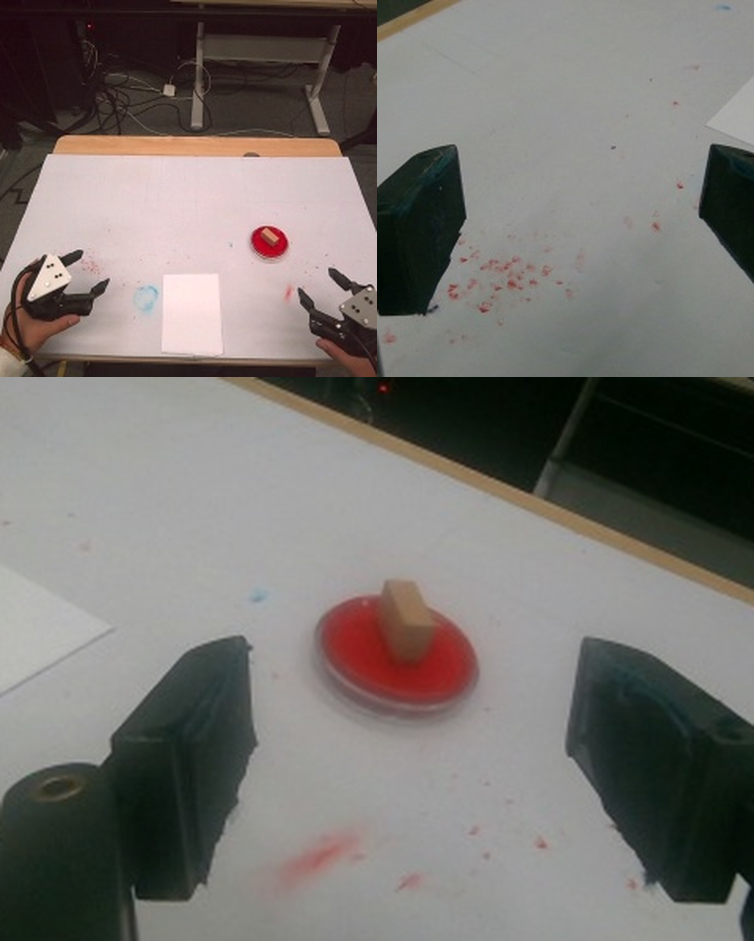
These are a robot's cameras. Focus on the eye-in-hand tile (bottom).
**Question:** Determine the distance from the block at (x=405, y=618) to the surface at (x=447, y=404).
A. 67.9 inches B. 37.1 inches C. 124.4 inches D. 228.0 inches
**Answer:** A. 67.9 inches

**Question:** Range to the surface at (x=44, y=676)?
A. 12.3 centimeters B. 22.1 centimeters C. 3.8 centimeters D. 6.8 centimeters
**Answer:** B. 22.1 centimeters

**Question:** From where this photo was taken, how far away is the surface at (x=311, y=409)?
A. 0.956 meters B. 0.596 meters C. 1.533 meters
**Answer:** B. 0.596 meters

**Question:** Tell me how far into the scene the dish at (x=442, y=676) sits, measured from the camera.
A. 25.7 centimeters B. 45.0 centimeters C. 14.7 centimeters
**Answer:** A. 25.7 centimeters

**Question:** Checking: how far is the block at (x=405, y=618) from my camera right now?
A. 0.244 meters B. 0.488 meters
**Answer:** A. 0.244 meters

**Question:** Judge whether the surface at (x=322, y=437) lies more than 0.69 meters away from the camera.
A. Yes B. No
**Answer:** B. No

